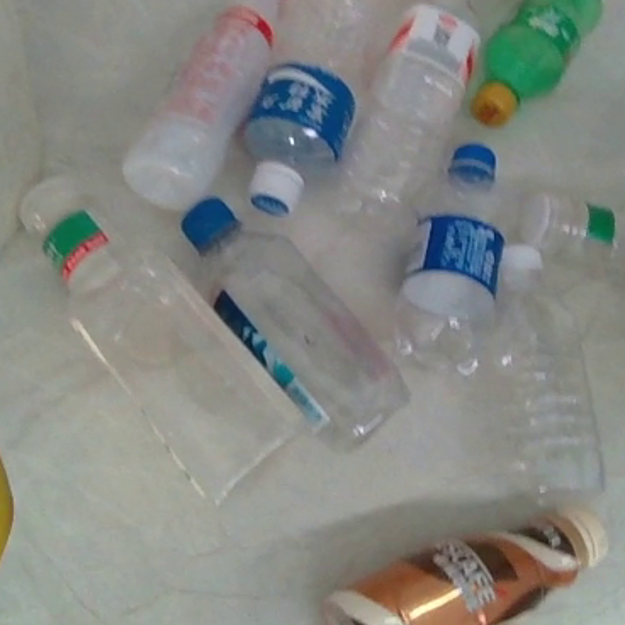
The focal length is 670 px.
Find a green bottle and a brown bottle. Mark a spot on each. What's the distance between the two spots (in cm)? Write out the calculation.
Green bottle: pixel (535, 34), depth ≈ 47.6 cm
Brown bottle: pixel (467, 586), depth ≈ 31.9 cm
Difference in the image plane ≈ 32.2 cm
Depth difference = 47.6 − 31.9 = 15.7 cm
Distance = √(difference in the image plane² + depth difference²) = √(32.2² + 15.7²) = 35.8 cm
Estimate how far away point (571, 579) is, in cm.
35.6
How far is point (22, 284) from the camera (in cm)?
38.7
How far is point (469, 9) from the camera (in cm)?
48.4
